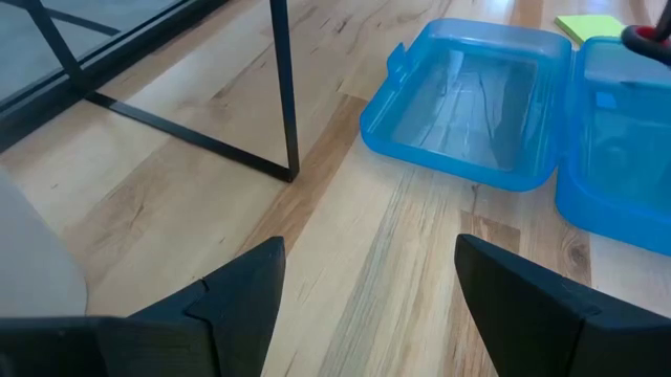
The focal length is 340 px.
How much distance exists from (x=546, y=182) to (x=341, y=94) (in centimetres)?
18.0

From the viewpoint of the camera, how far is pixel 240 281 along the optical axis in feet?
0.240

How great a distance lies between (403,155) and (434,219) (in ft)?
0.176

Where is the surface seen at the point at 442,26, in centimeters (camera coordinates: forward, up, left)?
(37.3, 18.3, -11.5)

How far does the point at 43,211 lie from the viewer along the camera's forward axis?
0.214 metres

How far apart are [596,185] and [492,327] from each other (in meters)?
0.226

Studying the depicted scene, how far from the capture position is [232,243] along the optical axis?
20.7 cm

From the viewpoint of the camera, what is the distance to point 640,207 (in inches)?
8.01

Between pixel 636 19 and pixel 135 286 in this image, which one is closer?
pixel 135 286

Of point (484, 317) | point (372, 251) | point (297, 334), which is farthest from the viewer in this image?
point (372, 251)

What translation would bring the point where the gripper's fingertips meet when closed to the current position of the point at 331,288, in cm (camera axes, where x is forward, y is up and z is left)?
(8.3, -3.6, 1.4)

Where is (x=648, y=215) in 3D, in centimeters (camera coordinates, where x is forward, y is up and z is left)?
(20.0, -1.4, -18.4)

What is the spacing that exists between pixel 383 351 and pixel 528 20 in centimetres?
43.3

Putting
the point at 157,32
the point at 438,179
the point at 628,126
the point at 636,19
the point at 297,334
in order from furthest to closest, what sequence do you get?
the point at 636,19 > the point at 157,32 > the point at 628,126 > the point at 438,179 > the point at 297,334

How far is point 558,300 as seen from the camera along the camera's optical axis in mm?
64

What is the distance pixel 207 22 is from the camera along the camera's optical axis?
1.214ft

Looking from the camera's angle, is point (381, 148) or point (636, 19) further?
point (636, 19)

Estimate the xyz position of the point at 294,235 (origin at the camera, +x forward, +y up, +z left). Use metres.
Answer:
(0.213, -0.027, 0.028)

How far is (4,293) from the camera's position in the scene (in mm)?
128

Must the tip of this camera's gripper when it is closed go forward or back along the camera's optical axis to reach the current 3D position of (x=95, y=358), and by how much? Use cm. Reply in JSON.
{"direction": "back", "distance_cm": 7.3}

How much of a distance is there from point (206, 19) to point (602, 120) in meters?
0.408

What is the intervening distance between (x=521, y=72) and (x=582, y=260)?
20.8 cm

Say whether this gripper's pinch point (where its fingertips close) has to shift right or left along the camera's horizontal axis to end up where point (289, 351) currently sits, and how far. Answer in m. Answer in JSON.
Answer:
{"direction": "left", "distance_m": 0.035}

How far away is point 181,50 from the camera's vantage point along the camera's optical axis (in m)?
0.333

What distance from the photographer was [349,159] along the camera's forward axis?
0.255 meters

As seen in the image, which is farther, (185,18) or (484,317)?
(185,18)

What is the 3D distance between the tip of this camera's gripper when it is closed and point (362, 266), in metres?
0.096
